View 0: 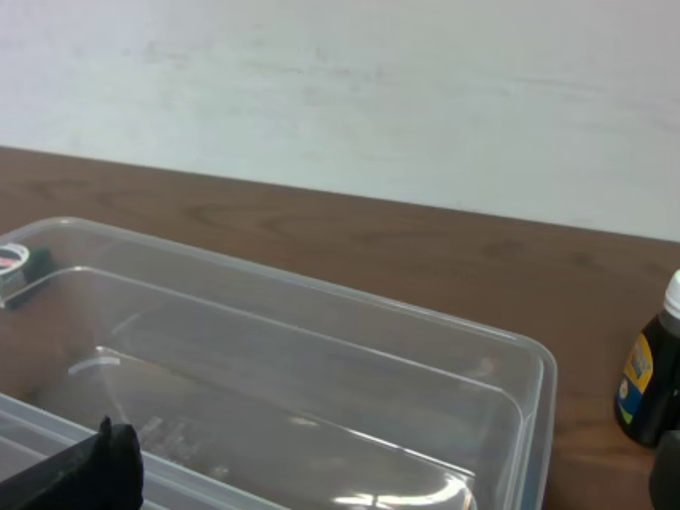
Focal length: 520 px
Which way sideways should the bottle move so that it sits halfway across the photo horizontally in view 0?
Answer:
Left
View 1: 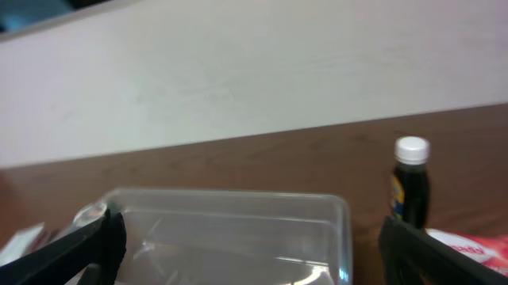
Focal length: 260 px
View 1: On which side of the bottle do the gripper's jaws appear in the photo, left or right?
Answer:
Left
